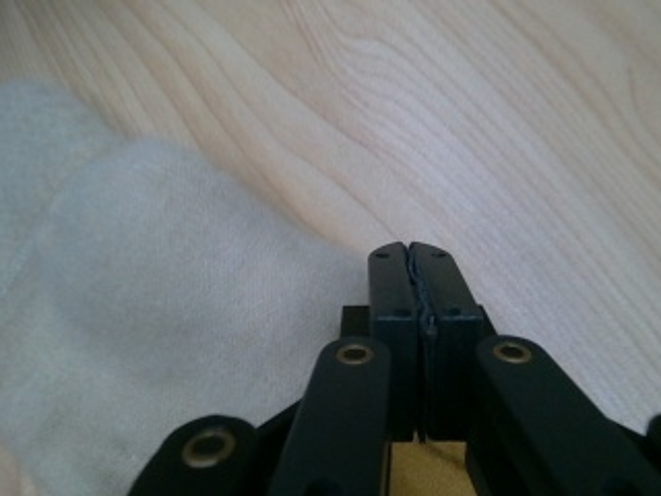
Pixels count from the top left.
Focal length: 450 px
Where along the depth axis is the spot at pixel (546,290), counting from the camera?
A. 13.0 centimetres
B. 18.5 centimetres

A.

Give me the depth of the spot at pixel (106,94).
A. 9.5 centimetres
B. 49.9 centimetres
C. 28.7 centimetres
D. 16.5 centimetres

D.

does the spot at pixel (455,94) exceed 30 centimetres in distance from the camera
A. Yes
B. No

B.

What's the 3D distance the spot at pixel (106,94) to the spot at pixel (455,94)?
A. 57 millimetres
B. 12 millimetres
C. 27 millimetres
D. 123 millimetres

D.

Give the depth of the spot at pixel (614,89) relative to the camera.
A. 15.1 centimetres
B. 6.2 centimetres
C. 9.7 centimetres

A.

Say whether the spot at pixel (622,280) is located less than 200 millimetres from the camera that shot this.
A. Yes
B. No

A.

